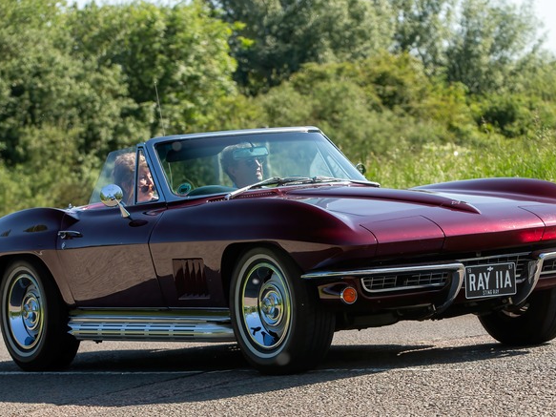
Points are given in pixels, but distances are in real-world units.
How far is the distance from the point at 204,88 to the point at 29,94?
8.54 m

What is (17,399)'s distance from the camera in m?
6.77

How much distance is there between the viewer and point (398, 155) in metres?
25.0

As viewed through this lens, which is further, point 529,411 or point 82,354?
point 82,354

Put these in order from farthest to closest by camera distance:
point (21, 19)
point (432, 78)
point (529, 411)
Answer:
point (432, 78) > point (21, 19) > point (529, 411)

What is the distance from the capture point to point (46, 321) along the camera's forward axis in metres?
8.13

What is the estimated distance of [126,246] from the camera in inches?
293

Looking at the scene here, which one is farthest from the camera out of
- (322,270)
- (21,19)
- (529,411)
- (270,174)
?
(21,19)

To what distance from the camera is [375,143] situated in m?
40.6

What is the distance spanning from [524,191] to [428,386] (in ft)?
6.84

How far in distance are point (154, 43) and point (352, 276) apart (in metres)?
39.6

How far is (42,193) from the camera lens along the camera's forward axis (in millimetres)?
37882

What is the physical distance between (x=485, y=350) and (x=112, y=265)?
2.50 metres

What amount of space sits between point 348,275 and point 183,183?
2.05 m

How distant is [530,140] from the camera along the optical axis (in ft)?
65.8

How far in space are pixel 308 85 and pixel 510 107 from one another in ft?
30.1

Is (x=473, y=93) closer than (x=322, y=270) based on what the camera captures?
No

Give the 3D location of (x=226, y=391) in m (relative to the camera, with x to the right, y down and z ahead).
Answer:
(-0.28, 0.98, 6.12)

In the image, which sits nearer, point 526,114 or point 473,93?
point 526,114

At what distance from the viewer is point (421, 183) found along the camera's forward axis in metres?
19.7

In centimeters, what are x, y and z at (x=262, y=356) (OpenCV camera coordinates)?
(-9, 83, 639)

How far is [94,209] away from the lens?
26.6ft

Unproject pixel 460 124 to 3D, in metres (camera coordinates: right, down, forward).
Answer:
(8.17, -3.76, 51.21)
